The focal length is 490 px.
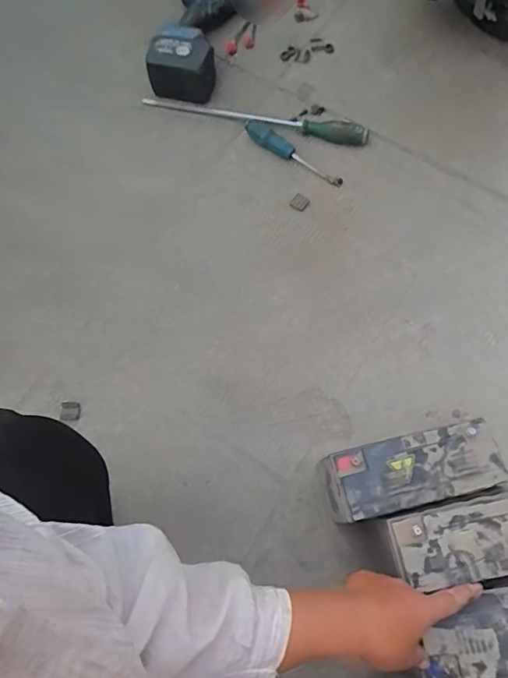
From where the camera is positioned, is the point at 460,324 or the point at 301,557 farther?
the point at 460,324

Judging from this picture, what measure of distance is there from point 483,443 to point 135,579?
0.393m

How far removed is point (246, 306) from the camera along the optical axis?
78.2 cm

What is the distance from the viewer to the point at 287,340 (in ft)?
2.529

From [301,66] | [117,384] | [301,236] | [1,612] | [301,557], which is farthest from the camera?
[301,66]

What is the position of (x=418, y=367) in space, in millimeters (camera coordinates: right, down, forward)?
(255, 44, 760)

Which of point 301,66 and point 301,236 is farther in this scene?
point 301,66

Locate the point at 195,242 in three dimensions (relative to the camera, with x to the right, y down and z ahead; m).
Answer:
(-0.097, -0.161, 0.817)

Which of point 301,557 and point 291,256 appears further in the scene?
point 291,256

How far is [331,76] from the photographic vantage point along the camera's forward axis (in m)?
0.936

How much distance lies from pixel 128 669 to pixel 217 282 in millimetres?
608

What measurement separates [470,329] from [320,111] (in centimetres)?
47.9

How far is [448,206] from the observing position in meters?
0.838

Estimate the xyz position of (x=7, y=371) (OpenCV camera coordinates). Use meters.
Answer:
(-0.386, 0.051, 0.764)

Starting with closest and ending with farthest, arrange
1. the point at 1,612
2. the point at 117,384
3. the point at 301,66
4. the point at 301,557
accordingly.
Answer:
the point at 1,612, the point at 301,557, the point at 117,384, the point at 301,66

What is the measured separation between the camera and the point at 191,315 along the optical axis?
775 millimetres

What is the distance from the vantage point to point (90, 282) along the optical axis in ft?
2.652

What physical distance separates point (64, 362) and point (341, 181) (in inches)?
21.78

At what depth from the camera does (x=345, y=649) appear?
0.403 meters

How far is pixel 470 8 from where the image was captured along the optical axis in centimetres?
89.2

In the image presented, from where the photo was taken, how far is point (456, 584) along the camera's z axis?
495 mm

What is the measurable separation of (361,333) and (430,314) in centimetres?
11.2

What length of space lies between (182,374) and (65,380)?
18.3cm
